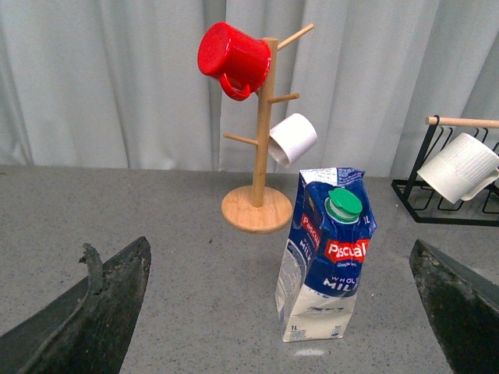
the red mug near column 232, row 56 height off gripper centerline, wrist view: Up 0.9 in
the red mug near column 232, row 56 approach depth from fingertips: 12.7 in
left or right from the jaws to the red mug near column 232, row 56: Left
